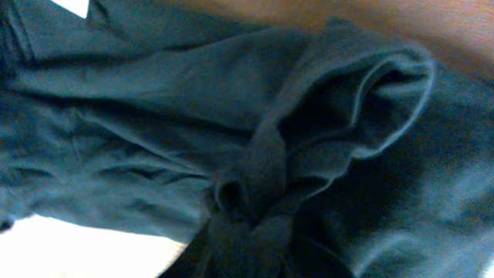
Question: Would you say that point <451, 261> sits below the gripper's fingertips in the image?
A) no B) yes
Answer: B) yes

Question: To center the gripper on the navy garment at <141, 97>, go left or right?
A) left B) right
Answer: A) left

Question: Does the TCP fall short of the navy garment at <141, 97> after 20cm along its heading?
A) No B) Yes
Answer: A) No

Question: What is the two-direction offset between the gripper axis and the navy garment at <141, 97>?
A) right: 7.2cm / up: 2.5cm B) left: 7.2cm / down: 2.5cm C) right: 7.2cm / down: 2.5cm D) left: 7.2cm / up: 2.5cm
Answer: D) left: 7.2cm / up: 2.5cm

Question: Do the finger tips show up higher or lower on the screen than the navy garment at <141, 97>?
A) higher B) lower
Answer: B) lower

